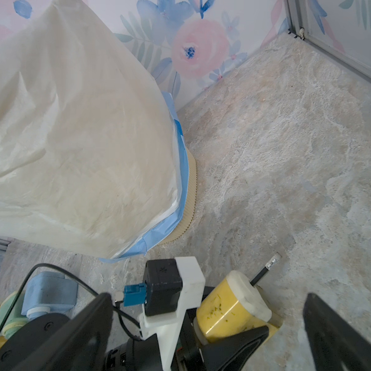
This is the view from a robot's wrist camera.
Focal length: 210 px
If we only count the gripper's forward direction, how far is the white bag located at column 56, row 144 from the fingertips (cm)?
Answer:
11.5cm
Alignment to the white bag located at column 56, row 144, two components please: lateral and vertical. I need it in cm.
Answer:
13.8cm left, 3.6cm up
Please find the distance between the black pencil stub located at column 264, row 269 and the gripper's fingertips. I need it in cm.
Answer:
19.2cm
